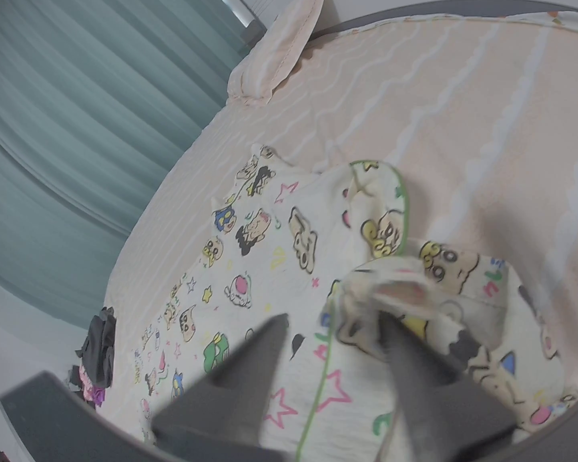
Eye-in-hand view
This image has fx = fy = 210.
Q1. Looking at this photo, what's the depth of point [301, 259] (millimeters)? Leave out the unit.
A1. 165

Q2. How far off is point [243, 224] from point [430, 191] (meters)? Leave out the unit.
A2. 0.211

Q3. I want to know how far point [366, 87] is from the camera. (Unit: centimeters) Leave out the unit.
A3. 23.7

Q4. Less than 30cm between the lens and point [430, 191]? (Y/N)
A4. Y

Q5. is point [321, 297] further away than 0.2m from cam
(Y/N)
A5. N

